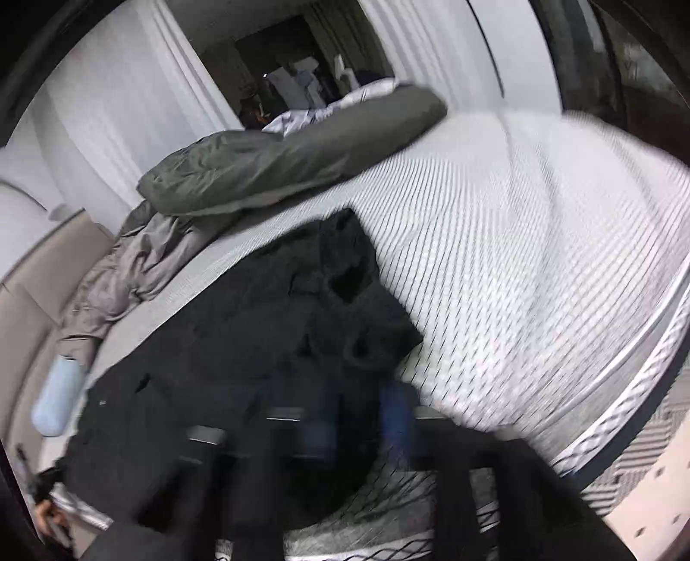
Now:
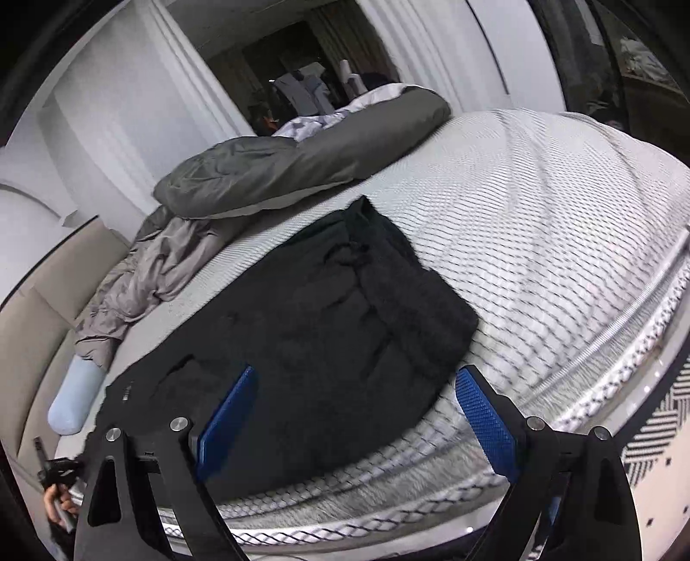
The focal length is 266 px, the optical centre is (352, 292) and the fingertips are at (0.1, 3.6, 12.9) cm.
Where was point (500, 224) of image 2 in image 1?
[501, 233]
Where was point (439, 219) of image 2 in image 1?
[432, 227]
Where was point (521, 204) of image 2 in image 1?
[524, 213]
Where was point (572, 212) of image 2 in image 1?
[580, 224]
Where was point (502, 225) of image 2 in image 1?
[503, 235]
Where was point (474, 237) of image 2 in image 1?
[471, 247]
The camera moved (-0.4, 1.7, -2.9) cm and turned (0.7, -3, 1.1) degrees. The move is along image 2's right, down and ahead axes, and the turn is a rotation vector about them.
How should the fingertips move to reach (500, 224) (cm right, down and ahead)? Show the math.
Match in image 1: (501, 233)
Lens distortion: too large to triangulate
Depth ≈ 24.5 cm
Right of the camera ≈ 15.8 cm
Down from the camera ≈ -7.3 cm
Offset = (right, down, depth) − fingertips = (15.8, -7.3, 24.5) − (0.1, 3.6, 12.9) = (15.7, -10.9, 11.6) cm
Between the fingers? no
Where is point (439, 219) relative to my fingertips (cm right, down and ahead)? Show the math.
Match in image 1: (432, 227)
Lens distortion: small
Without the rotation = (432, 227) rotated by (-0.7, 3, -1.1) degrees = (446, 228)
Parallax in y = 228 − 219 = 9 px, too small to triangulate
Depth ≈ 30.9 cm
Right of the camera ≈ 10.8 cm
Down from the camera ≈ -9.1 cm
Offset = (right, down, depth) − fingertips = (10.8, -9.1, 30.9) − (0.1, 3.6, 12.9) = (10.7, -12.7, 18.0) cm
Between the fingers? no
